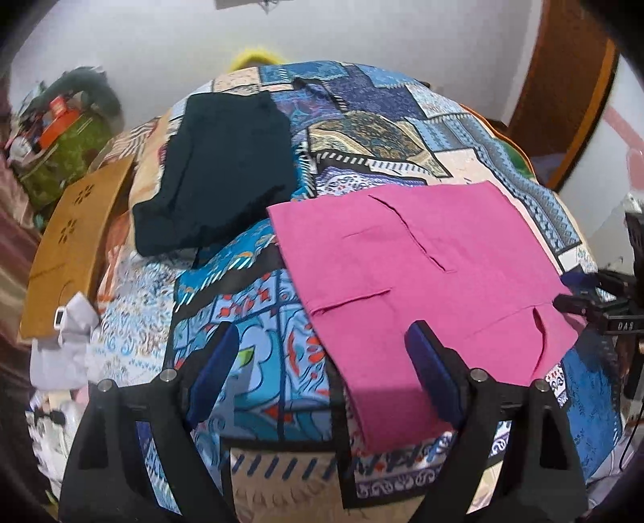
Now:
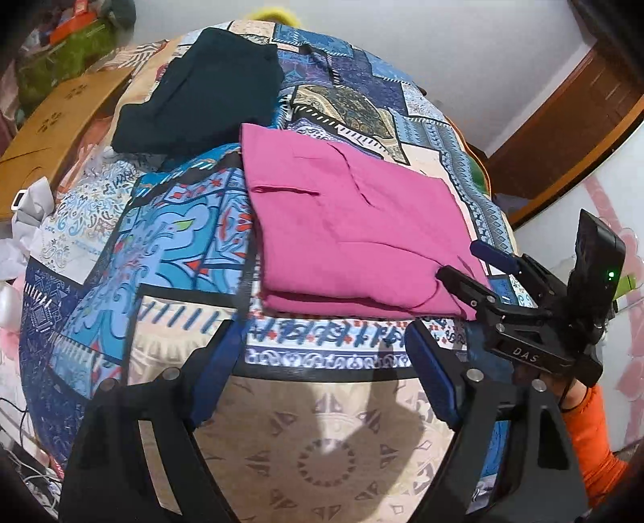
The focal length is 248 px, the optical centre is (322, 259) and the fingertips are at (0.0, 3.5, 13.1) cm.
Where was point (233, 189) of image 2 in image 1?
[287, 304]
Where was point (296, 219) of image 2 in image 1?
[375, 344]
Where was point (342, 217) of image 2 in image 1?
[423, 312]
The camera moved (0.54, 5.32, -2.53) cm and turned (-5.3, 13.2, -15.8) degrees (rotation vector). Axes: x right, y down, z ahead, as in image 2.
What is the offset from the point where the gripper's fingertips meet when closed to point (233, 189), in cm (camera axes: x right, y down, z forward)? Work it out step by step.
In image 1: (287, 304)
Lens distortion: too large to triangulate
Estimated depth ≈ 16.8 cm
Right of the camera ≈ -6.5 cm
Down from the camera ≈ -5.1 cm
Offset = (right, down, depth) - fingertips = (-6.5, -5.1, 16.8) - (0.0, 3.5, 13.1) = (-6.5, -8.6, 3.7) cm
Between the fingers? no
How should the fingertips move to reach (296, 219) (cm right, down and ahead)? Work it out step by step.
In image 1: (375, 344)
Lens distortion: small
With the camera's turn undone = (375, 344) rotated by (5.3, -13.2, 15.8) degrees = (296, 321)
Parallax in y = 321 - 219 = 102 px
Pixels from centre = 321 - 259 = 62 px
Depth = (focal length × move down - pixels from centre × move ahead) / parallax = (248 × 5.32 - 62 × (-2.53)) / 102 = (1319.36 - (-156.86)) / 102 = 1476.22 / 102 = 14.5 cm
Right of the camera = (x - centre x) × depth / focal length = (296 - 322) × 14.5 / 248 = -1.5 cm
Down from the camera = (y - centre y) × depth / focal length = (219 - 259) × 14.5 / 248 = -2.3 cm
Offset = (right, down, depth) - fingertips = (-1.5, -2.3, 14.5) - (0.0, 3.5, 13.1) = (-1.5, -5.8, 1.4) cm
Between the fingers? no
